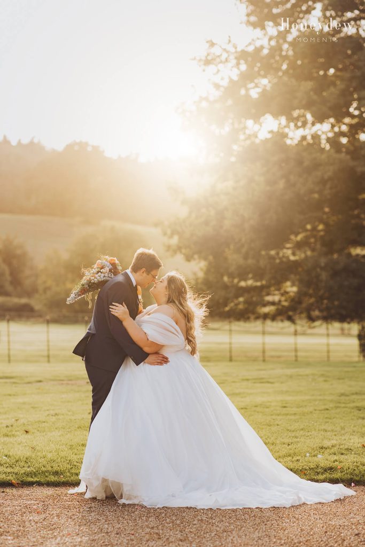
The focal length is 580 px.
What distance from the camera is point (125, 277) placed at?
19.1ft

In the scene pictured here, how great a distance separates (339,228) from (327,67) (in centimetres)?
600

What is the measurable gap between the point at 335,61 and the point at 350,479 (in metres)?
18.2

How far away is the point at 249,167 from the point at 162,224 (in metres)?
5.27

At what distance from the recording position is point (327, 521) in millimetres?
4719

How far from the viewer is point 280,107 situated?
21.8 metres

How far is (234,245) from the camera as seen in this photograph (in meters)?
23.2

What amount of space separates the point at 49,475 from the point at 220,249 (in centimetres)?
1771

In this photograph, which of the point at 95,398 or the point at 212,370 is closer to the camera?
the point at 95,398

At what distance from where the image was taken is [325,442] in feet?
26.9

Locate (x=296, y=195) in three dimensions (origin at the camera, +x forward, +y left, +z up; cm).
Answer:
(2112, -414, 283)

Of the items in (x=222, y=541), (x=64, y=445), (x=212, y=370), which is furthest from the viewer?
(x=212, y=370)

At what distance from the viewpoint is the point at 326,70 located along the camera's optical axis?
2169 centimetres

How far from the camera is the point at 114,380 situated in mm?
5742

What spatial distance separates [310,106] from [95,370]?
17594mm

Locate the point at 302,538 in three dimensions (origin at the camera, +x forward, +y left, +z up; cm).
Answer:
(434, -89, -198)

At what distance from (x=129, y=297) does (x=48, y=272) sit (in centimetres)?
6586

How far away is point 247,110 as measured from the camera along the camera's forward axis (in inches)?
903

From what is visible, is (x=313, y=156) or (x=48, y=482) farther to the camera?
(x=313, y=156)

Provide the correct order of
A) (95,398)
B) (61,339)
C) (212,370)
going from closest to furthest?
1. (95,398)
2. (212,370)
3. (61,339)

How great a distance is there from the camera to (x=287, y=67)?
22453mm

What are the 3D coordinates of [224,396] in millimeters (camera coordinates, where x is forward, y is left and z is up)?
(5961, -428, -1265)

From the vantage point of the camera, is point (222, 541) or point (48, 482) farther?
point (48, 482)
